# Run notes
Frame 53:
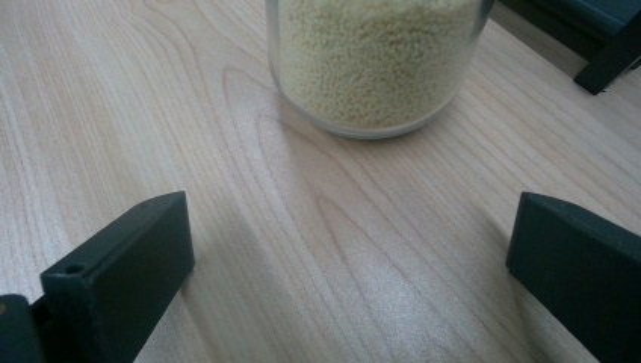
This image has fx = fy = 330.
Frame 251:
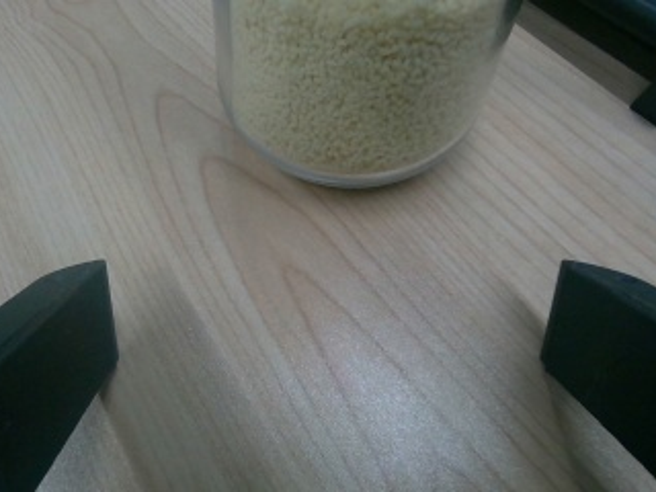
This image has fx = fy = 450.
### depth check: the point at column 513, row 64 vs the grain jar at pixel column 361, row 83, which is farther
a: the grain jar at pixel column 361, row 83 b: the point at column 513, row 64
b

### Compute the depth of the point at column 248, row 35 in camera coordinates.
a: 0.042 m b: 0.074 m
b

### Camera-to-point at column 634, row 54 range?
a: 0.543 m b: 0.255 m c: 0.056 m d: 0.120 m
d

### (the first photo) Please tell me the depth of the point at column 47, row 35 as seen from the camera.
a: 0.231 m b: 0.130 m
b

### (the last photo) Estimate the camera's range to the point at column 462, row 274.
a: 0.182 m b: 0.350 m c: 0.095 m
c

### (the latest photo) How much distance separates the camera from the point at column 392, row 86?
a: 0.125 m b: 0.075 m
b

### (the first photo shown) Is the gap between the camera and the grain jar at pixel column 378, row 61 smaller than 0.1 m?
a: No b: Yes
b

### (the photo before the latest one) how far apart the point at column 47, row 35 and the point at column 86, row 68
0.029 m

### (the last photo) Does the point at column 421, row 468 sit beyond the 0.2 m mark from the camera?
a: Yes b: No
b

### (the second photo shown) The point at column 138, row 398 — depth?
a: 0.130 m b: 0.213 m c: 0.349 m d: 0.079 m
d

